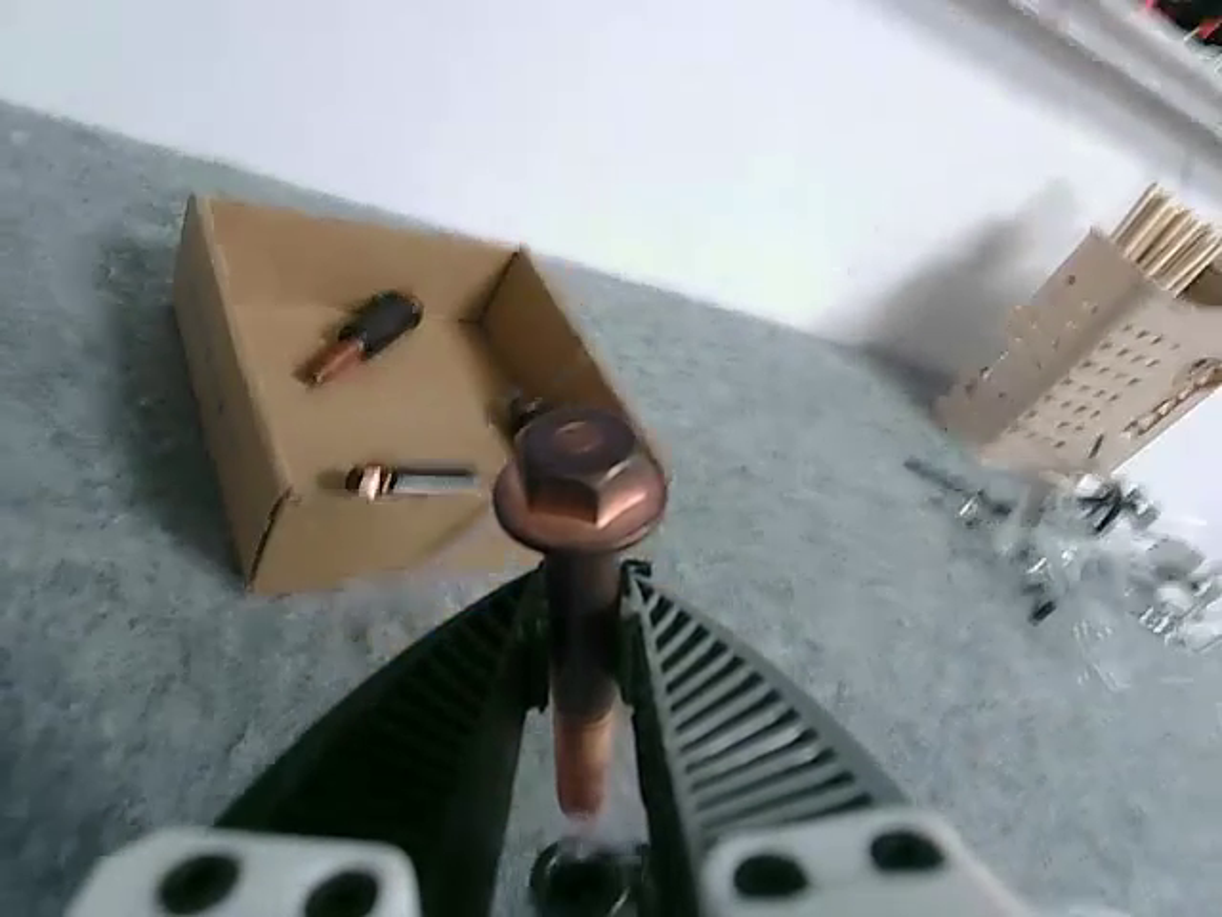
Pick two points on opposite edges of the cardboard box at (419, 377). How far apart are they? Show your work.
Physical size ≈ 15.4 cm
Edge pixels: (199, 399), (596, 361)
Size in the image = √((596 - 199)² + (399 - 361)²) = 399 px
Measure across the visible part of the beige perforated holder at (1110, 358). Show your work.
Physical size ≈ 15.2 cm
Edge pixels: (997, 463), (1169, 294)
Size in the image = √((1169 - 997)² + (463 - 294)²) = 241 px
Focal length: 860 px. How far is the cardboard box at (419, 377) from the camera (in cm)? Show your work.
Distance = focal length × physical size / size in the image = 860 × 15.4 / 399 = 33.2 cm
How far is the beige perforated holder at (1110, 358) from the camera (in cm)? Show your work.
Distance = focal length × physical size / size in the image = 860 × 15.2 / 241 = 54.2 cm
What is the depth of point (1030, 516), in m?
0.570
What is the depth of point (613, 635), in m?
0.118
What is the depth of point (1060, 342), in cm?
57.2
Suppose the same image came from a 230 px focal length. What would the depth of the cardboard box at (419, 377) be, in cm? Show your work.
Distance = focal length × physical size / size in the image = 230 × 15.4 / 399 = 8.9 cm
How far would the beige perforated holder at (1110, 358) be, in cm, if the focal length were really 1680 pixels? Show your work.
Distance = focal length × physical size / size in the image = 1680 × 15.2 / 241 = 106.0 cm
